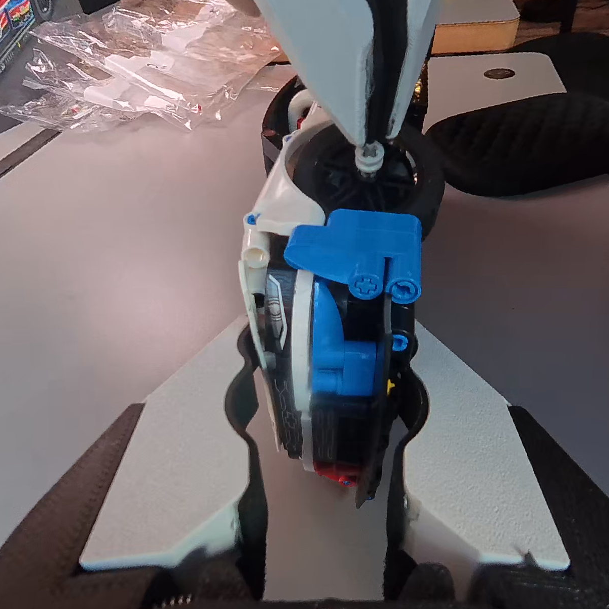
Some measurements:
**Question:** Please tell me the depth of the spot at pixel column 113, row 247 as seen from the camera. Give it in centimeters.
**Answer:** It's 34.3 cm away.

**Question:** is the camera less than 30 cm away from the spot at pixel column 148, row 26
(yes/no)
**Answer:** no

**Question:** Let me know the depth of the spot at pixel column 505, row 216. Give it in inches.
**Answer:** Close to 12.1 in.

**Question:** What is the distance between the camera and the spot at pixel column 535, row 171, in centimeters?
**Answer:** The spot at pixel column 535, row 171 sits about 31.8 cm away.

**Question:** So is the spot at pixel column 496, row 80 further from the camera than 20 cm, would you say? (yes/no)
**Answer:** yes

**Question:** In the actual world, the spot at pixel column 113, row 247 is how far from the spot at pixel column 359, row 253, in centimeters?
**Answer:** The distance is about 30.2 cm.

